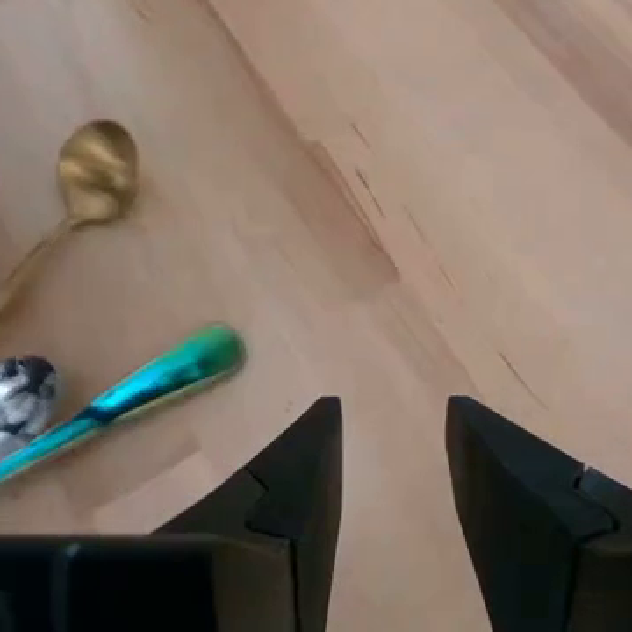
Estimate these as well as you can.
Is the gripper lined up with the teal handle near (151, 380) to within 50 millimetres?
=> No
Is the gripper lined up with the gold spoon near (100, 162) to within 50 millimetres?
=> No
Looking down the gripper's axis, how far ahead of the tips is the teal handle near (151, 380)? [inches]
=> I'd say 3.0 inches.
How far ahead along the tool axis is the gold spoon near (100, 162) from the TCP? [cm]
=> 13.1 centimetres.
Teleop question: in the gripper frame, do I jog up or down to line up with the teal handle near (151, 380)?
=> Move the gripper down.
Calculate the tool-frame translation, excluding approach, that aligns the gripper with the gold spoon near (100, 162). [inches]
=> You'd move 4.2 inches to the left and 1.4 inches up.
